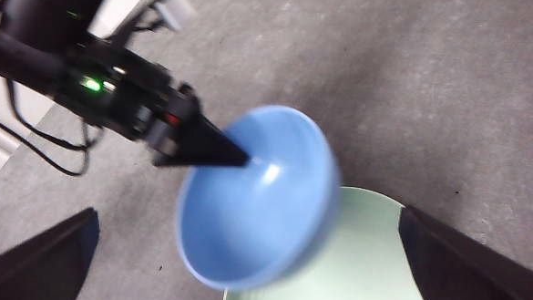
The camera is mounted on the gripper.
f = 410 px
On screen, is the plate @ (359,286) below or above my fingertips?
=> In the image, the plate @ (359,286) is below the fingertips.
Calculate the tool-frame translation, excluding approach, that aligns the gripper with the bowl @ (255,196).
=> In gripper coordinates, pointing the fingers straight at the bowl @ (255,196) calls for a shift of 0.5 cm right and 11.7 cm down.
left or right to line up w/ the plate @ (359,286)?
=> From the hand's current position, the plate @ (359,286) is to the right.
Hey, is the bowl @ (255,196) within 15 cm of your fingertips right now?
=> No.
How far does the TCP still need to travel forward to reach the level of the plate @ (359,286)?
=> To be level with the plate @ (359,286), the gripper must still advance 17.2 cm.
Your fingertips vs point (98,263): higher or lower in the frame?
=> The fingertips are higher in the frame.
